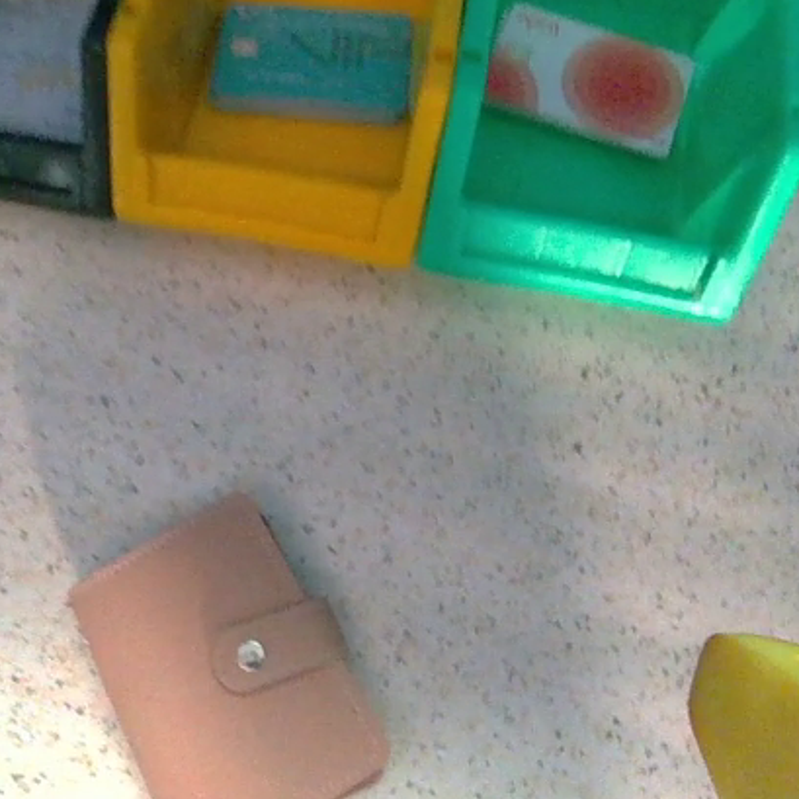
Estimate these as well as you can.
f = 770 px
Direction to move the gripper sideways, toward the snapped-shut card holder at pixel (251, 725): left.
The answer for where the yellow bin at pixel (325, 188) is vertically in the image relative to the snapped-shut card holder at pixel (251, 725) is up.
